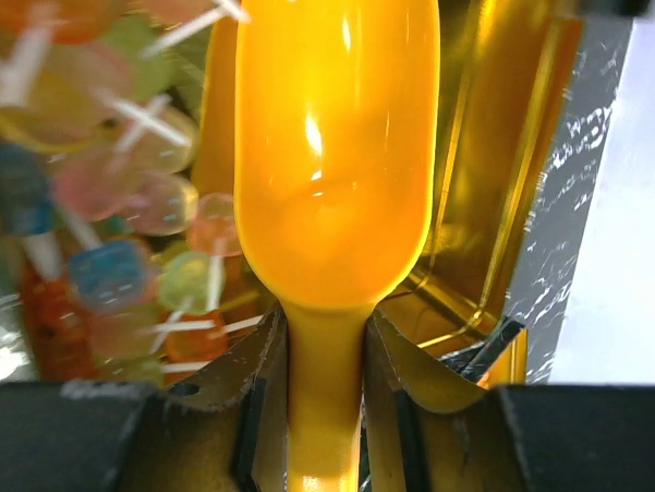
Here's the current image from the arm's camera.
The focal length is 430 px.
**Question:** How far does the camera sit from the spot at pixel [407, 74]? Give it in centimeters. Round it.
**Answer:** Depth: 12 cm.

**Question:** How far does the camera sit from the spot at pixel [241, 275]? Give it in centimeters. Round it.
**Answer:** Depth: 17 cm.

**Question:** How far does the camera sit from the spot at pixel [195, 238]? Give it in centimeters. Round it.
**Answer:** Depth: 15 cm.

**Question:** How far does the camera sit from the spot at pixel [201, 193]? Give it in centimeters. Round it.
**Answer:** Depth: 14 cm.

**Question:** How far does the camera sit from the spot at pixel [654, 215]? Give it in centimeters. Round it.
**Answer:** Depth: 43 cm.

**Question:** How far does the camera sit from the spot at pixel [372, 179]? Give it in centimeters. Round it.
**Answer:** Depth: 12 cm.

